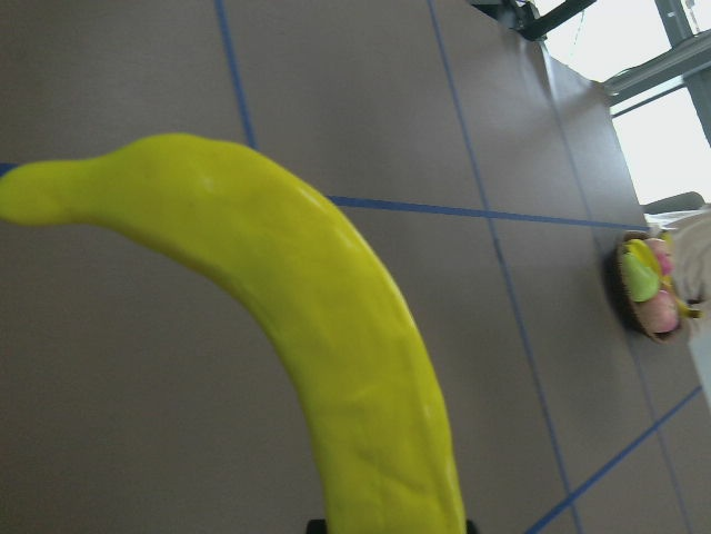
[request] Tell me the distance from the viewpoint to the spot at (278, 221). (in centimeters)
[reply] 12.6
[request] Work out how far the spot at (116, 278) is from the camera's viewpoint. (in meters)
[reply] 0.358
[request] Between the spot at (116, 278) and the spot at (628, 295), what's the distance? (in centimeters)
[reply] 91.7
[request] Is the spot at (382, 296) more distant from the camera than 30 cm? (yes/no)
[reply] No.
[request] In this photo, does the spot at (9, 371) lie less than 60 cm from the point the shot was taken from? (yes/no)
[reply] Yes.
